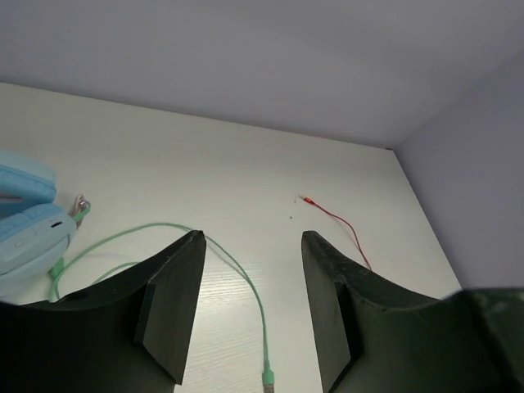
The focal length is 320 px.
Input: Pulling the padded ear cup at column 26, row 179 toward the side edge of the photo it's farthest from: left or right?
Output: right
Input: If the gripper slid straight sideways into the padded ear cup at column 26, row 179, which side of the padded ear cup at column 26, row 179, as the camera sees it, would not take the hit, right or left?
Output: left
